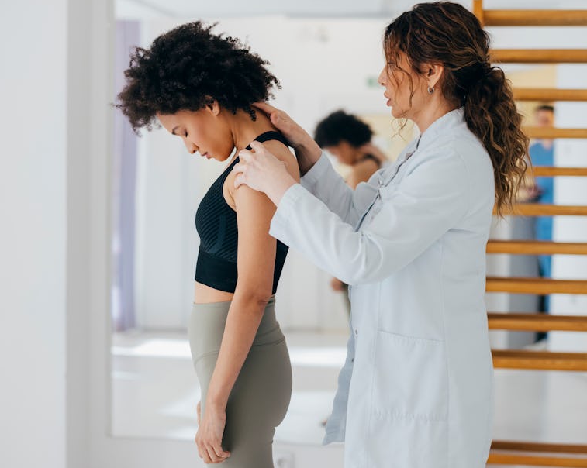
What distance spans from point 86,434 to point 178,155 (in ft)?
4.17

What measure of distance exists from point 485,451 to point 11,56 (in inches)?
80.0

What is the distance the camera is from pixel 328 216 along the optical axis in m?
1.23

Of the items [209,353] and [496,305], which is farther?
[496,305]

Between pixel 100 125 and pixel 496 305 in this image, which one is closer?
pixel 100 125

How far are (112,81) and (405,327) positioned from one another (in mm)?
1776

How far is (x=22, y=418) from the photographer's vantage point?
246cm

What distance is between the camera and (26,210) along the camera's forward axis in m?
2.42

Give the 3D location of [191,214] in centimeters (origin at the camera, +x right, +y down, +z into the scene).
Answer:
(-47, -9, 308)

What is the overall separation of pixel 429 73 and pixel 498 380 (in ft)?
8.64

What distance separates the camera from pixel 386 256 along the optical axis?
3.97 feet

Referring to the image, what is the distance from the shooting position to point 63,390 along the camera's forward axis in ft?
8.01

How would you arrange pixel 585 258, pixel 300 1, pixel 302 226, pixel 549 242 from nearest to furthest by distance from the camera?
1. pixel 302 226
2. pixel 549 242
3. pixel 300 1
4. pixel 585 258

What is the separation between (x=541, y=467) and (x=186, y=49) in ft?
6.37

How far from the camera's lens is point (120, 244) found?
3.30 meters

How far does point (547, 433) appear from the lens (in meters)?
2.86

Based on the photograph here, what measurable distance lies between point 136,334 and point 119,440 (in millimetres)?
530

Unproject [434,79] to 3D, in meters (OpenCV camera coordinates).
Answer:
(0.29, -0.32, 1.37)

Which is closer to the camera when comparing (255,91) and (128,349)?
(255,91)

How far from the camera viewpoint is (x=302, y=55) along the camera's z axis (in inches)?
112

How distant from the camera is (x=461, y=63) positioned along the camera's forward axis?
4.40 ft

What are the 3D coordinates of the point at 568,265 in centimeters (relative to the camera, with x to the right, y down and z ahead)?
(182, 21, 444)

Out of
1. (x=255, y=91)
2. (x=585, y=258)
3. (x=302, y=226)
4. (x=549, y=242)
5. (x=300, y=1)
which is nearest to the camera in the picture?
(x=302, y=226)
